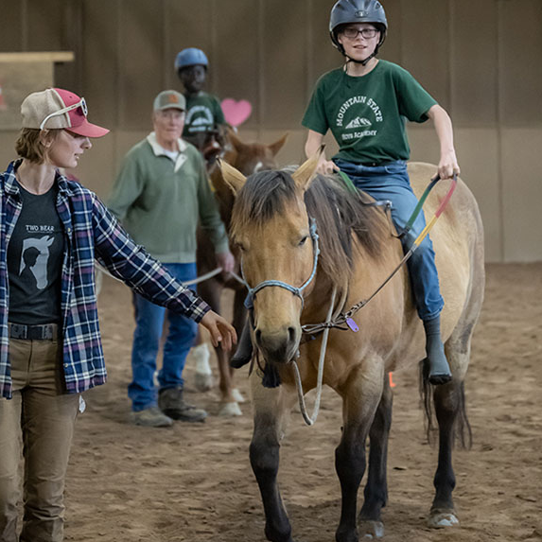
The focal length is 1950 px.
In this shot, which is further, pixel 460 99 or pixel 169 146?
pixel 460 99

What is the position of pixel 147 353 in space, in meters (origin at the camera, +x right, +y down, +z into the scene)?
(-0.80, 0.53, 12.60)

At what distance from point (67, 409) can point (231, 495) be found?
354 cm

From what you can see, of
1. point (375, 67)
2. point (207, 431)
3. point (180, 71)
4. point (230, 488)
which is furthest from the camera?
point (180, 71)

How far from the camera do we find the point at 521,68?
106 ft

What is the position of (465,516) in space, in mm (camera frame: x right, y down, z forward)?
(879, 1109, 8788)

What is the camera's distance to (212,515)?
350 inches

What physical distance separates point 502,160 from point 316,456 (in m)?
22.2

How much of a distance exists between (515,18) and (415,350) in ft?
80.2

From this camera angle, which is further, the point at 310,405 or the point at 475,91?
the point at 475,91

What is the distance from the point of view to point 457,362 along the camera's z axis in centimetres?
961

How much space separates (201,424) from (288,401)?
5.29 meters

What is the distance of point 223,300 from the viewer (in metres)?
25.2

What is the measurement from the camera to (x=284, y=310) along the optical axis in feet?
20.6

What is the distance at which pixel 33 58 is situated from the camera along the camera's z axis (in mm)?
32029

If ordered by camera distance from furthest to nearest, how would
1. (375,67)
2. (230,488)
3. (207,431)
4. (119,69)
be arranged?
(119,69) → (207,431) → (230,488) → (375,67)

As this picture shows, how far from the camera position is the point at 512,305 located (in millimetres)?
22219

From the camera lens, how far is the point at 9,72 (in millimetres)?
32365

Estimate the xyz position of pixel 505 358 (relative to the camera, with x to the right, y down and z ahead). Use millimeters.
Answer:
(1973, 740, 16408)

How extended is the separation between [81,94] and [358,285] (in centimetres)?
2546

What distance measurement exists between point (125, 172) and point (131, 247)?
232 inches

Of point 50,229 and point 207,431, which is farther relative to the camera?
point 207,431

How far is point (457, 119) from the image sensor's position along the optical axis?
3266 cm
